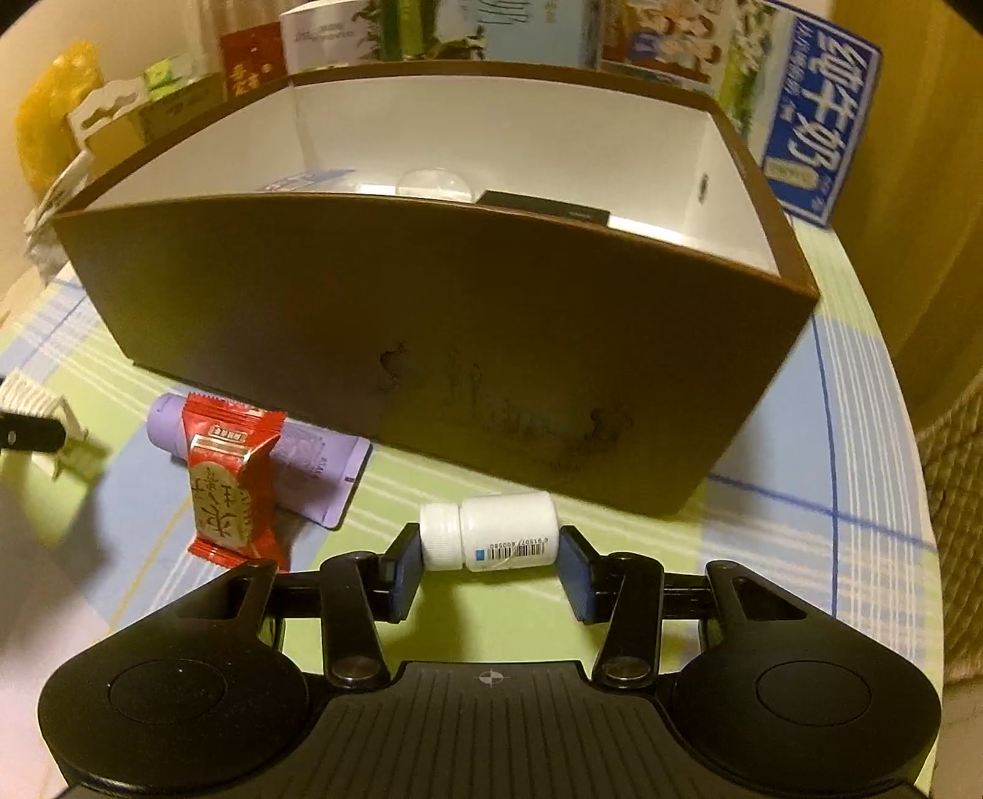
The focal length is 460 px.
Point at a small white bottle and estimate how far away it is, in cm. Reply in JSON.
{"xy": [507, 531], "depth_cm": 13.4}
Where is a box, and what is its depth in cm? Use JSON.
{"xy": [773, 90], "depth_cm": 28.1}
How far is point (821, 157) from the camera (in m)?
0.304
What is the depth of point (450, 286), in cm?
11.8
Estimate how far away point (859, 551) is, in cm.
16.4
